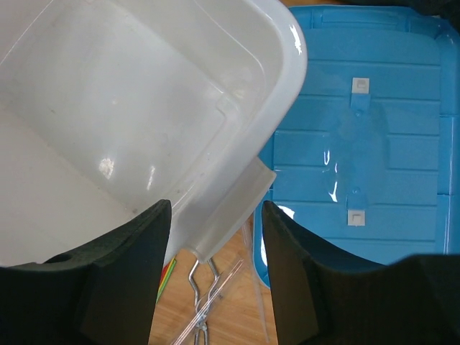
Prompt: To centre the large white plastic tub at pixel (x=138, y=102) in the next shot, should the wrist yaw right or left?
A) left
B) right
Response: A

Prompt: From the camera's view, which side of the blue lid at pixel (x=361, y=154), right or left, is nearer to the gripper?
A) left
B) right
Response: A

